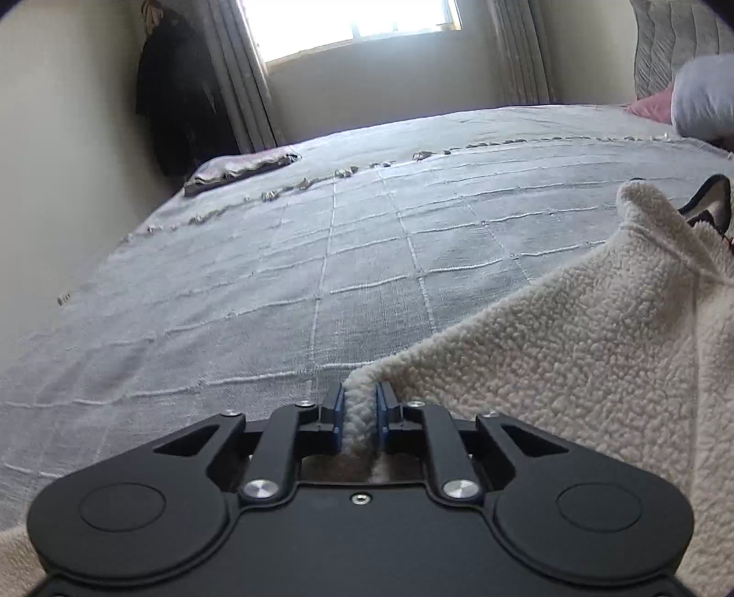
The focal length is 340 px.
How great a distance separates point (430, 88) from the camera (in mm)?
1755

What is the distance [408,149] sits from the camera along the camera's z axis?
60.9 cm

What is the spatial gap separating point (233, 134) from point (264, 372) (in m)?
1.969

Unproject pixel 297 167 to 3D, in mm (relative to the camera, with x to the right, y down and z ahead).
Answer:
(-136, -310, 690)

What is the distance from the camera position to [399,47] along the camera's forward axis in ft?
5.300

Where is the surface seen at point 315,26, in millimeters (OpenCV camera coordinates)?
(-280, -1789, 1585)

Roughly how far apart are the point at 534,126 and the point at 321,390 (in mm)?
806

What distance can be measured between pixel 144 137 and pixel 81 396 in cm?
190.0

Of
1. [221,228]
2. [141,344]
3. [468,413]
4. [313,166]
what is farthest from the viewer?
[313,166]

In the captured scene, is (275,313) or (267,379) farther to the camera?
(275,313)

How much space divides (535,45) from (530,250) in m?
2.243

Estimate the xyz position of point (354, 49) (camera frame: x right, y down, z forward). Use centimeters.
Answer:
(-2.9, -156.9, 161.6)

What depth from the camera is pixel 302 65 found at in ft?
5.395

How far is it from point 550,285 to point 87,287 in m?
0.583

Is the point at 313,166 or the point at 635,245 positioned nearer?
the point at 635,245

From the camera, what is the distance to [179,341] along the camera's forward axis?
231mm

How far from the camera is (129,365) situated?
0.720 ft

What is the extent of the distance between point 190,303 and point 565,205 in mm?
368

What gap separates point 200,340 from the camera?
8.94 inches

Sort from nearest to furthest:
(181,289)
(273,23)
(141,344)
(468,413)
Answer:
(468,413) < (141,344) < (181,289) < (273,23)

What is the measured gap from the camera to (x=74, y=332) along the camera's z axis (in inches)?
11.54

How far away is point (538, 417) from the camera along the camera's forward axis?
4.52 inches

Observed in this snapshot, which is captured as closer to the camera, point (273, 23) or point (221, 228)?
point (221, 228)
